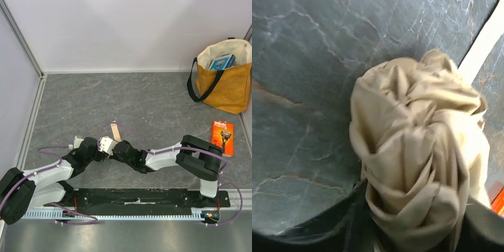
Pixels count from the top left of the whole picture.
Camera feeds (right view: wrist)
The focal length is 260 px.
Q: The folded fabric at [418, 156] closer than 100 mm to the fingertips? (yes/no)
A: yes
